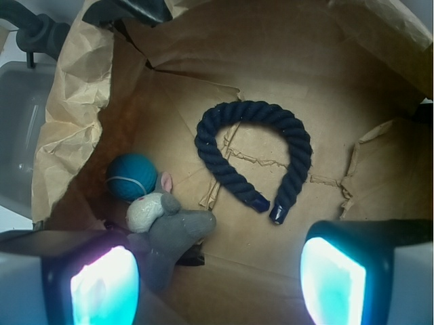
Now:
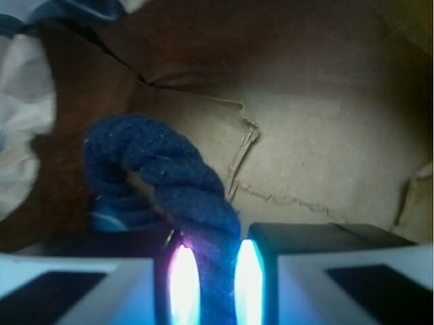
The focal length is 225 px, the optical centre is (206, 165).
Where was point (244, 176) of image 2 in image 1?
[235, 145]
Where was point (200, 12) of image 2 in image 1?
[208, 13]
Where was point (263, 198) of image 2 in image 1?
[250, 161]
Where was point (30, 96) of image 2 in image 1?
[93, 76]
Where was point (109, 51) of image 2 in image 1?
[129, 39]
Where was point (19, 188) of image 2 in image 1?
[86, 149]
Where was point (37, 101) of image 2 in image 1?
[98, 81]
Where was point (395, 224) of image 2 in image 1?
[345, 176]
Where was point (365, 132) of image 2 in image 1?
[324, 110]
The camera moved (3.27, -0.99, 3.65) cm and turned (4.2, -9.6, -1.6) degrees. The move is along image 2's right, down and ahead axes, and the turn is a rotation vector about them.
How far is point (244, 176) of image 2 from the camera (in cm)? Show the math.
In image 1: (235, 145)
Lens distortion: small
With the camera's turn undone = (235, 145) rotated by (-4.2, 9.6, 1.6) degrees = (275, 163)
Disparity in x = 275 − 244 = 31 px
Pixels from centre = 275 − 206 = 69 px
Depth = (focal length × move right − pixels from centre × move ahead) ÷ disparity = (225 × 3.27 − 69 × 3.65) ÷ 31 = (735.75 − 251.85) ÷ 31 = 483.9 ÷ 31 = 15.6 cm
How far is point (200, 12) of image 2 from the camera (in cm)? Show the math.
In image 1: (208, 13)
Lens distortion: too large to triangulate
Estimated depth ≈ 11.7 cm
